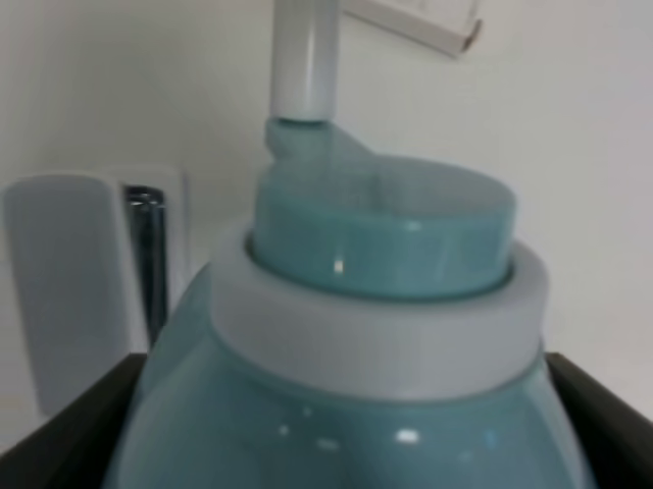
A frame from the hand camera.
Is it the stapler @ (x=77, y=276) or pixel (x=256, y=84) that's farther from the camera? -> pixel (x=256, y=84)
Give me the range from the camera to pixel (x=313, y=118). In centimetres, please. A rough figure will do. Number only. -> 29
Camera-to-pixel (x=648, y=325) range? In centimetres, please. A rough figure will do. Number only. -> 27
